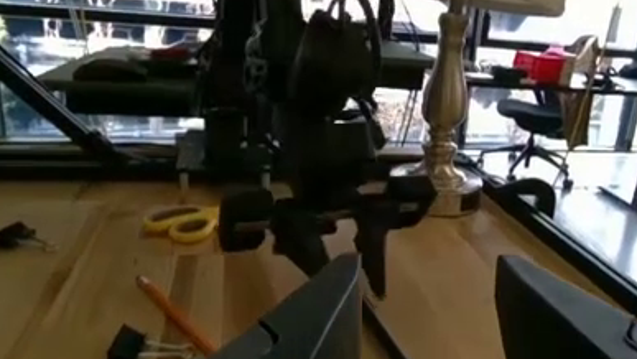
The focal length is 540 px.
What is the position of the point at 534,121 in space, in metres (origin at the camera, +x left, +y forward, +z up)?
(-1.362, 3.233, 0.370)

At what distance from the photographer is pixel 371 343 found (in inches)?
15.99

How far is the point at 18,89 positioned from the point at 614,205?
3191 mm

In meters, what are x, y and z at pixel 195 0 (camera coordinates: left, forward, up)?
(0.742, 3.387, 1.093)

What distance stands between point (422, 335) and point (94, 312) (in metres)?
0.257

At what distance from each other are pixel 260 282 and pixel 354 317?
411 millimetres

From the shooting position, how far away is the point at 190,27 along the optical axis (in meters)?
3.417

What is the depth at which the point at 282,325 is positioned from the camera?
74 mm

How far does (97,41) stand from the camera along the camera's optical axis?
11.209ft

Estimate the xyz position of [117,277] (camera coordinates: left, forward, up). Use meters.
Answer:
(0.174, 0.492, -0.086)

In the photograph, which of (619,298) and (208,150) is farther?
(208,150)

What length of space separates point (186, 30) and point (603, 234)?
2700 millimetres

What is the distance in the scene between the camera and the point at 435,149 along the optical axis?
679mm

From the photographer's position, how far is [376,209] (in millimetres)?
451

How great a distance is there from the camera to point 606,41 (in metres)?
3.791

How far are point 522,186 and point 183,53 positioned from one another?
29.53 inches

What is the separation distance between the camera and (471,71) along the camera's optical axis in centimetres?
251.0

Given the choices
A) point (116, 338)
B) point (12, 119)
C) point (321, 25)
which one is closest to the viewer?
point (116, 338)

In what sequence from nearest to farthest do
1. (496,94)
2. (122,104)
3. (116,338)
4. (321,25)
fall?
(116,338)
(321,25)
(122,104)
(496,94)

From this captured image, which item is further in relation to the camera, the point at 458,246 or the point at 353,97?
the point at 458,246

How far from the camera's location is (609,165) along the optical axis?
366.5 centimetres

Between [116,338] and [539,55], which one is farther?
[539,55]
